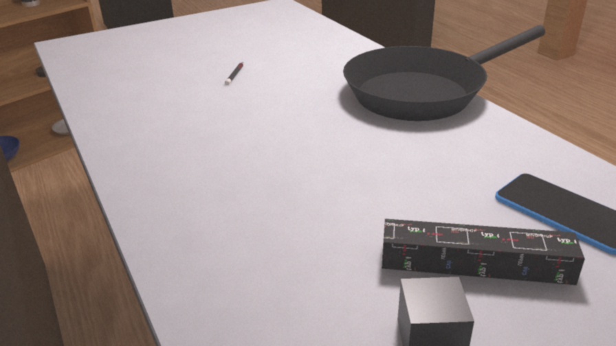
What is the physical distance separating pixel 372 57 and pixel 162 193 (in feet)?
1.609

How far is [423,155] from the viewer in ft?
2.667

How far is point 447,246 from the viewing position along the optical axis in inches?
23.15

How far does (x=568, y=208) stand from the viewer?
2.248ft

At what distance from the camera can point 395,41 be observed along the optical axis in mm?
2026

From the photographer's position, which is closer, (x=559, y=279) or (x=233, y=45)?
(x=559, y=279)

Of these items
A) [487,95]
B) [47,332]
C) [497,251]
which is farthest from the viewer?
[487,95]

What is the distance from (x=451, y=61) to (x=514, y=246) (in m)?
0.522

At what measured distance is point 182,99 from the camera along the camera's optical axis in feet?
3.260

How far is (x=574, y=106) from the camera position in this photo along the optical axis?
88.69 inches

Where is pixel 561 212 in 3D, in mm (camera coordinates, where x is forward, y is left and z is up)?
(679, -305, -48)

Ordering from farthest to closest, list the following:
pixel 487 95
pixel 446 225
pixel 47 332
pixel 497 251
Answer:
1. pixel 487 95
2. pixel 47 332
3. pixel 446 225
4. pixel 497 251

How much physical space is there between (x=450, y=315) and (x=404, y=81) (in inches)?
24.03

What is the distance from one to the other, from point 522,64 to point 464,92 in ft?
6.051

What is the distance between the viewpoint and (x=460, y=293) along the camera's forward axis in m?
0.508

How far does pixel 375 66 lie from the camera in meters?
1.043

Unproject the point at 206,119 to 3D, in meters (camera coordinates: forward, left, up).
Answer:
(0.927, 0.166, 0.089)

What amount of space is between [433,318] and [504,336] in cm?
9.7

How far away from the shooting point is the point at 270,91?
3.314 ft

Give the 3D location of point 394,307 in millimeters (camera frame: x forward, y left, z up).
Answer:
(569, -87, -135)

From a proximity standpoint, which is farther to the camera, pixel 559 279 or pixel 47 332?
pixel 47 332

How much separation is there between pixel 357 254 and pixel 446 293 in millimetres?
147
